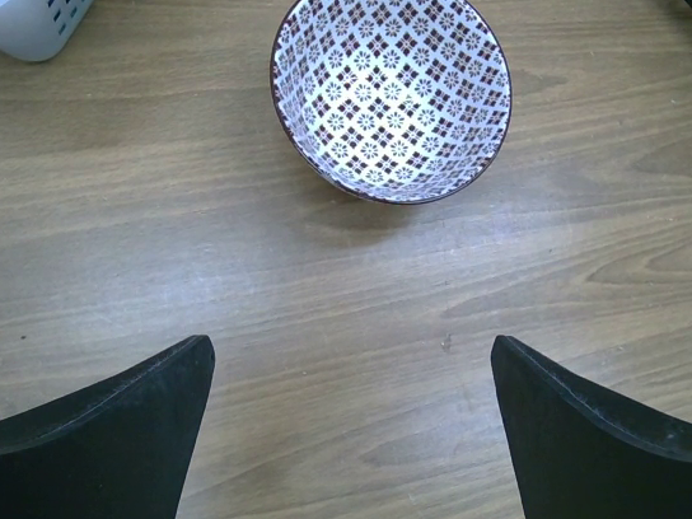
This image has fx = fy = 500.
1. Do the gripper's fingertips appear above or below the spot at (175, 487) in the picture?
above
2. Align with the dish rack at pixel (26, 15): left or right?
left
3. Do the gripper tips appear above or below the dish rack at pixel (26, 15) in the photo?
below
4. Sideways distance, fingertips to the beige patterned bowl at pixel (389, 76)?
right 0.017 metres
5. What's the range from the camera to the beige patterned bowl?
0.281 metres
